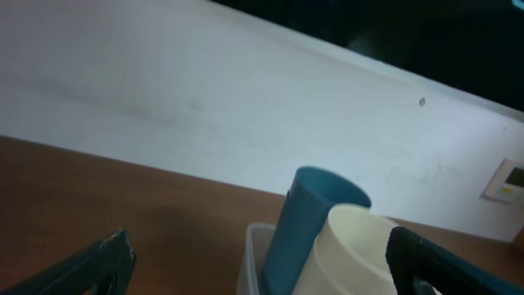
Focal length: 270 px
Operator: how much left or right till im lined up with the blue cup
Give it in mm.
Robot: right 38
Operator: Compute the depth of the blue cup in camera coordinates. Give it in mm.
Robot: 280
